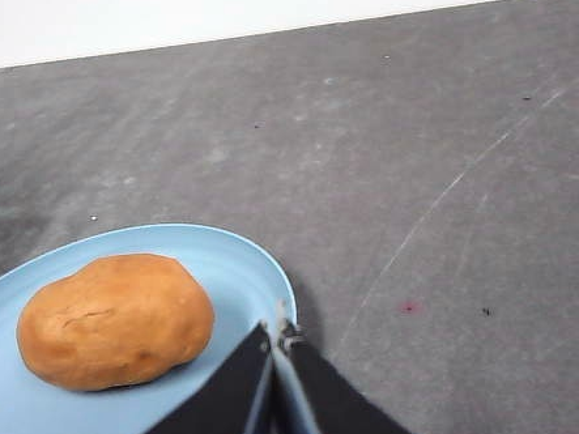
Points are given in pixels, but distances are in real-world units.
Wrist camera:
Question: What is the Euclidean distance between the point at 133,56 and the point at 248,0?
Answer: 16.7 cm

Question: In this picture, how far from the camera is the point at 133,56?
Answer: 77.0 cm

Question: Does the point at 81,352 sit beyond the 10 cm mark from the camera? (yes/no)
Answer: yes

